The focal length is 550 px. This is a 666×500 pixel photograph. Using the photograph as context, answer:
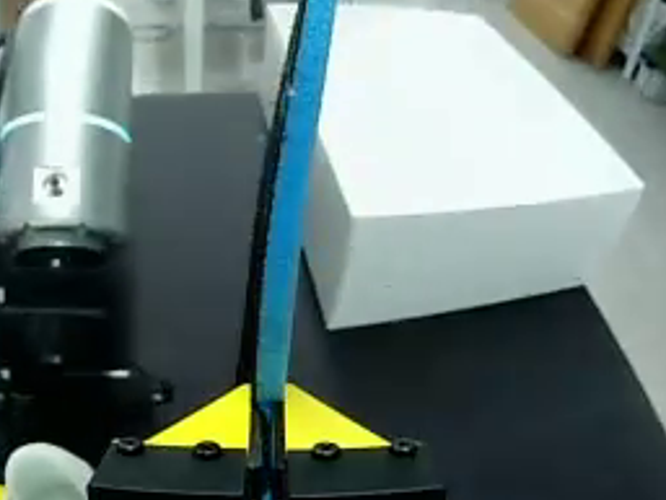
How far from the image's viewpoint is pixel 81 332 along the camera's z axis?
1.036 feet

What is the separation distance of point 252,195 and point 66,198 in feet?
0.954

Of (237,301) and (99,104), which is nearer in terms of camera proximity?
(99,104)

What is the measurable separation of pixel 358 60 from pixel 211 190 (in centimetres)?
21.2

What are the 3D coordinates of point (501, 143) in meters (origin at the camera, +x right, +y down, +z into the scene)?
(0.155, -0.093, 0.478)

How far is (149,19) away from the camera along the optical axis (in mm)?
2520

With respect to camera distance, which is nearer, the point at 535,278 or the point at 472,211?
the point at 472,211

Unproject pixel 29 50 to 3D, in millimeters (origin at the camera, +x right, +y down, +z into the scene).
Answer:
(-211, -138, 324)

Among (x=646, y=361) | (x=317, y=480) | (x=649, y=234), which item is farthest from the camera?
(x=649, y=234)

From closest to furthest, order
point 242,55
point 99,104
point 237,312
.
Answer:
point 99,104
point 237,312
point 242,55

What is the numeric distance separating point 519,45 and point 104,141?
3.093 m

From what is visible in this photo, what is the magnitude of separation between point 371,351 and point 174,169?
1.001 feet

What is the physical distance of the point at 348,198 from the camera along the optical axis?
39.6 centimetres

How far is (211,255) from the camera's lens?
1.722ft

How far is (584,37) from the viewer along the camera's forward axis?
2.913 metres

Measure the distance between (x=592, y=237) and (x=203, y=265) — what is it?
1.242 ft

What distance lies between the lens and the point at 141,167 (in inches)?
23.45

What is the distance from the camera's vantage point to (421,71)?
0.554 meters

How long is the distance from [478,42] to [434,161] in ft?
0.933

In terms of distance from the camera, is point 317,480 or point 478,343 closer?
point 317,480

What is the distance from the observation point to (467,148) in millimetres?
462

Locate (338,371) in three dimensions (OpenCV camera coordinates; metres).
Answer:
(0.006, 0.104, 0.460)

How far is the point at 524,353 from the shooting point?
0.502 m
